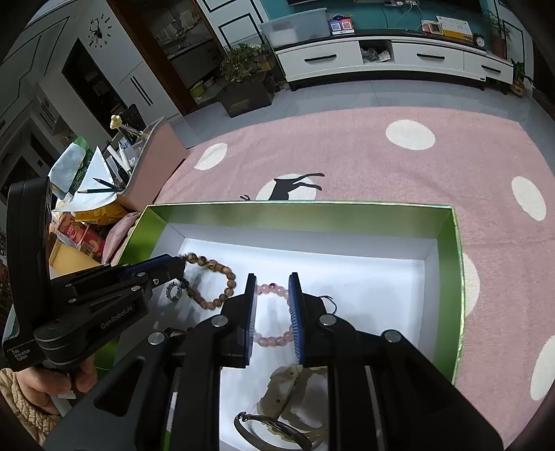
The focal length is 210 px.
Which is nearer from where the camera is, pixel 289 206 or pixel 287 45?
pixel 289 206

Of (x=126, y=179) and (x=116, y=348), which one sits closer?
(x=116, y=348)

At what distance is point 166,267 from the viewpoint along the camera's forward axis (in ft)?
0.538

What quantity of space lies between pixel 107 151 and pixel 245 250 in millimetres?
434

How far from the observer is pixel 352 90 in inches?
47.16

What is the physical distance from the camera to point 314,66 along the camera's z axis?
121.2cm

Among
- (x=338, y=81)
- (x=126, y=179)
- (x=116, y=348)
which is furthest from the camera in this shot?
(x=338, y=81)

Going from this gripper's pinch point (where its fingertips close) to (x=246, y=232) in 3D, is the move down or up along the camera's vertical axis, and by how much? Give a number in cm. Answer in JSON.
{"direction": "up", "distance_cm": 3.0}

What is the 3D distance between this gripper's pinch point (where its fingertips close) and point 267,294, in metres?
0.060

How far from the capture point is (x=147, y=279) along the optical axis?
13.6cm

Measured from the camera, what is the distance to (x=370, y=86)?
1.158 metres

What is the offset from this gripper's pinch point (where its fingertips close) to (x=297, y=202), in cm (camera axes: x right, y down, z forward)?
(1.3, -5.1, 0.3)

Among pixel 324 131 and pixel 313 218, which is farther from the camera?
pixel 324 131

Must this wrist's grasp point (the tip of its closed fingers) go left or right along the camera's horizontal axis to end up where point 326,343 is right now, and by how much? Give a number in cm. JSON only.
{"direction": "right", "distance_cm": 1.9}

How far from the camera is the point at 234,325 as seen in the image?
79mm

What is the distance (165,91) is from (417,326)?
278.5cm

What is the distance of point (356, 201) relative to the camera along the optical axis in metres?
0.116

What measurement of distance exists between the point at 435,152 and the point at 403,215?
0.171 metres

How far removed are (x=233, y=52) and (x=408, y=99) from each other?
4.468ft

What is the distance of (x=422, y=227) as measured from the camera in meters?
0.113

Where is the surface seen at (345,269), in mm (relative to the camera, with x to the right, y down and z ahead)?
(59, 37, 170)

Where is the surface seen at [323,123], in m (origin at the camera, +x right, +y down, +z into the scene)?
(0.075, -0.156, 0.295)

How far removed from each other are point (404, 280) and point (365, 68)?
1.613 meters

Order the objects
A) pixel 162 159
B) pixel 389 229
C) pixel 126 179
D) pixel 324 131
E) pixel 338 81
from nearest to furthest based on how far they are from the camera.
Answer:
pixel 389 229 → pixel 324 131 → pixel 126 179 → pixel 162 159 → pixel 338 81

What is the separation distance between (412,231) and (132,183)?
0.398 metres

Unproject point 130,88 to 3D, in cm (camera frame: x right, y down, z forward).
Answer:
(-182.9, -173.7, 182.1)

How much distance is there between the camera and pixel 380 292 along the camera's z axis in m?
0.148
